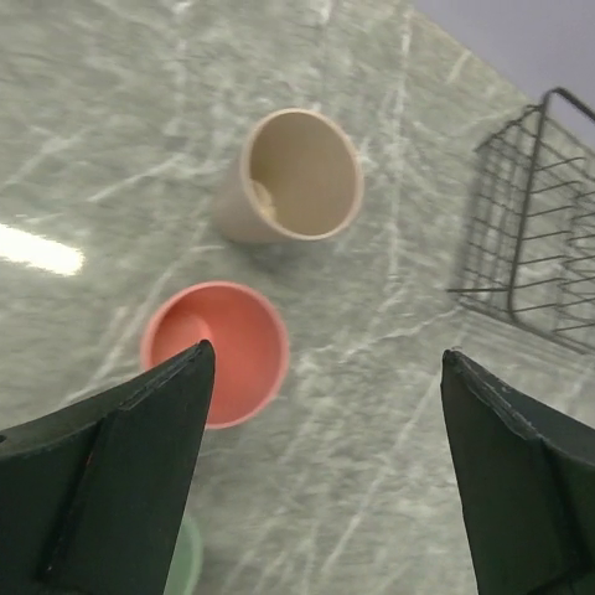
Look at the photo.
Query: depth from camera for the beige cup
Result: 38.9 cm.
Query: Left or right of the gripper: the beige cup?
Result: Left.
